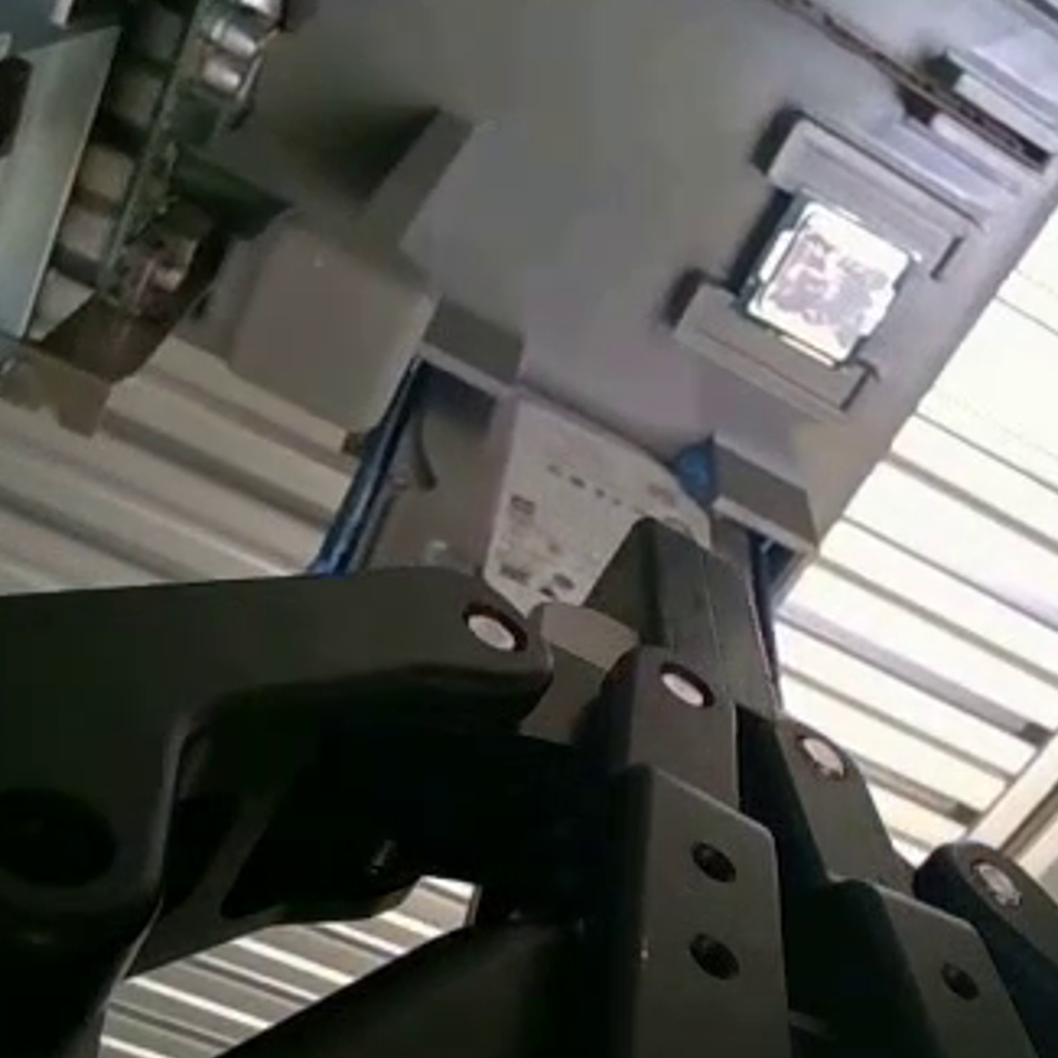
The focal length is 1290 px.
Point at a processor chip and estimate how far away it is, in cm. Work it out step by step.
Pixel: (831, 275)
Opposite edges: (769, 247), (885, 319)
Span in the image = sqrt((885 - 769)^2 + (319 - 247)^2) = 137 px
True span ≈ 3.6 cm
Depth = focal length * true span / span in the image = 1290 * 3.6 / 137 = 33.9 cm
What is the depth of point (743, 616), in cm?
14.7
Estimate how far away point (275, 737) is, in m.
0.09
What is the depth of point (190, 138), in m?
0.26
